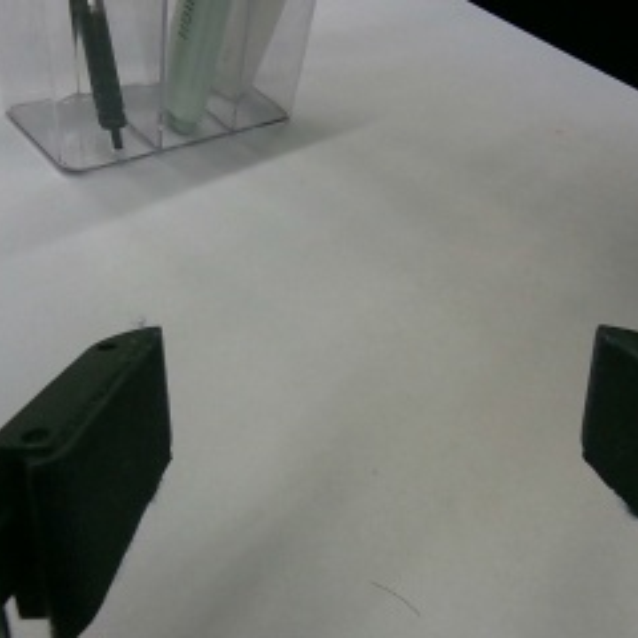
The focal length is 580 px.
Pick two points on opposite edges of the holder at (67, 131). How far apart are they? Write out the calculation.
Real size ≈ 13.0 cm
Edge pixels: (1, 86), (293, 86)
Size in the image = 293 − 1 = 292 px
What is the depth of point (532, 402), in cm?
20.8
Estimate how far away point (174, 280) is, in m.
0.21
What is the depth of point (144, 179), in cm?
24.4
